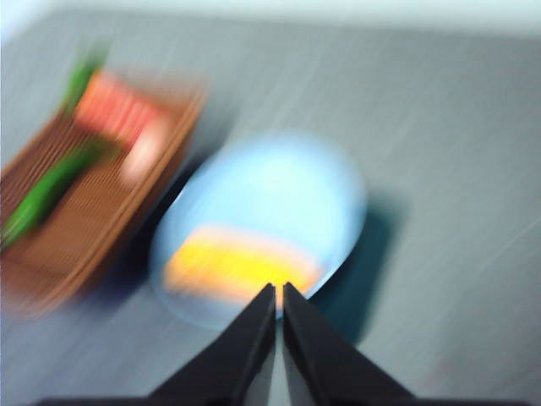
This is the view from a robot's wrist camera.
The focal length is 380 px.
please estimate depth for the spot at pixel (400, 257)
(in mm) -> 367 mm
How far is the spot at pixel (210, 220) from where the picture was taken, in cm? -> 42.1 cm
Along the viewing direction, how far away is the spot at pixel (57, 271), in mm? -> 404 mm
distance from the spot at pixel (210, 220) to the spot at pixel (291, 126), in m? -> 0.175 m
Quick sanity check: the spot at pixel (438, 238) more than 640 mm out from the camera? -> No
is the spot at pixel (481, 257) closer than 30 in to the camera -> Yes
